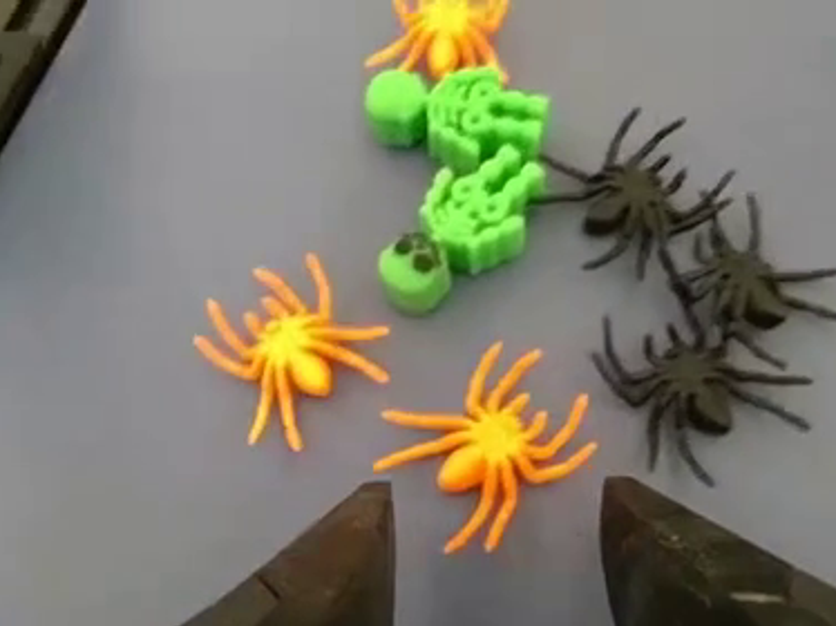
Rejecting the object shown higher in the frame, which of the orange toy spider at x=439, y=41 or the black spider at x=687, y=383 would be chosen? the black spider
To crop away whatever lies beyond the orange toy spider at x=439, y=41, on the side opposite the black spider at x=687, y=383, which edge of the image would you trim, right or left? left
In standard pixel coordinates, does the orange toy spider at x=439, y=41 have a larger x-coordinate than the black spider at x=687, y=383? no
